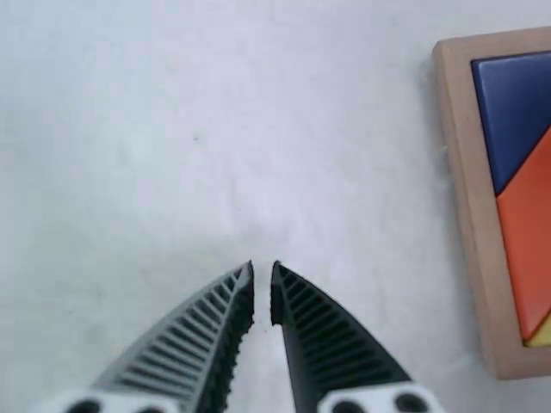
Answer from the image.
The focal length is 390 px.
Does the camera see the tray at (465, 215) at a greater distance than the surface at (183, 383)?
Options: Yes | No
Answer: Yes
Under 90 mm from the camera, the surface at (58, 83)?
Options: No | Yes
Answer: No
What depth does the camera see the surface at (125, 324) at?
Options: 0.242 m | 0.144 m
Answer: 0.144 m
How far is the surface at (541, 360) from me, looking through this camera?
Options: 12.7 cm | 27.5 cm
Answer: 12.7 cm
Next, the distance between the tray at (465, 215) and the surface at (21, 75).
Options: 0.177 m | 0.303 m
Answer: 0.177 m
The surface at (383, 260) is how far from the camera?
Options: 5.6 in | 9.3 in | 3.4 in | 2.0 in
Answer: 5.6 in
